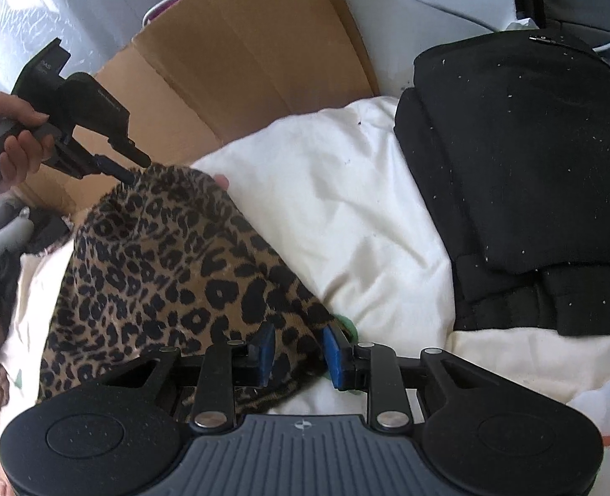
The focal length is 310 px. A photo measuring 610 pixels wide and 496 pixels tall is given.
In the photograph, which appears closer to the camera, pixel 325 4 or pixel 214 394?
pixel 214 394

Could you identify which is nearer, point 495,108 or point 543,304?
point 543,304

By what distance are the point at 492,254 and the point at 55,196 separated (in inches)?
36.83

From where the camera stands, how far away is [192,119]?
1.363 feet

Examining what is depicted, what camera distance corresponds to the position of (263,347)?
0.323ft

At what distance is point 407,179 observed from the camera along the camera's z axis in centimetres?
20.6

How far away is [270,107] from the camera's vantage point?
38.6 cm

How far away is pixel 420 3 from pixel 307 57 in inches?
5.73

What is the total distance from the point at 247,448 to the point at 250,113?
0.419 m

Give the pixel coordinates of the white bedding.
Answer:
[341,223]

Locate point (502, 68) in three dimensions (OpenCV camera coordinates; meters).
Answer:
(0.153, -0.143, 0.177)

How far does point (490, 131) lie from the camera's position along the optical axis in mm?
161

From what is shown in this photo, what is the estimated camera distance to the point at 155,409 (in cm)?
5.4

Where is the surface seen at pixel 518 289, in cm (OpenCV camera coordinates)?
(10.6, 2.0, 12.7)

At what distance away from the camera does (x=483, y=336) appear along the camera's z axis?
0.128 m

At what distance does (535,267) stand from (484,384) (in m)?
0.078

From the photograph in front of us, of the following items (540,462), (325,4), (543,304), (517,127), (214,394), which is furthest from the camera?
(325,4)

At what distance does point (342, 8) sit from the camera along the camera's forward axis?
10.14 inches
